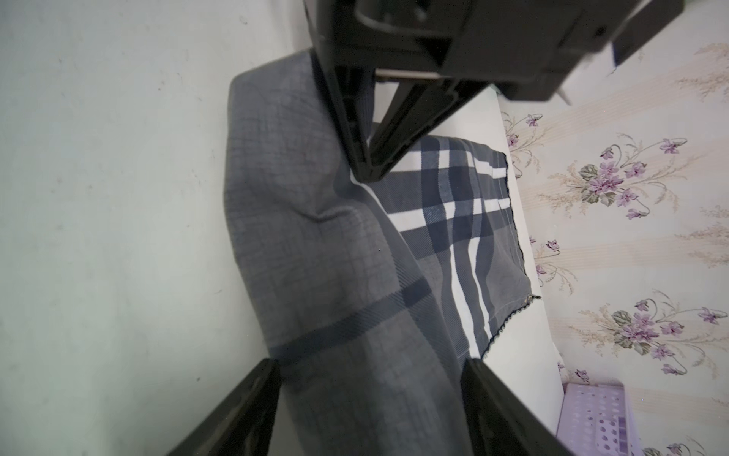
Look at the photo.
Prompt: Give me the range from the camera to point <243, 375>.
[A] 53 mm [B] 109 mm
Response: [B] 109 mm

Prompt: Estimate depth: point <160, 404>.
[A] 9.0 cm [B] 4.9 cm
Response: [A] 9.0 cm

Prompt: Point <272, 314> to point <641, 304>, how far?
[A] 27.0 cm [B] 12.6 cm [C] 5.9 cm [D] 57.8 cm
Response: [D] 57.8 cm

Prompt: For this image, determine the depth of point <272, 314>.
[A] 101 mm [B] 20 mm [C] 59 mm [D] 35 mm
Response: [A] 101 mm

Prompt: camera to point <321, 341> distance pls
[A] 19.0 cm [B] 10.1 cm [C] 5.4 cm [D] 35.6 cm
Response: [B] 10.1 cm

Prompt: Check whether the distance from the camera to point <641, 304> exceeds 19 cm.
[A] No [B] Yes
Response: [B] Yes

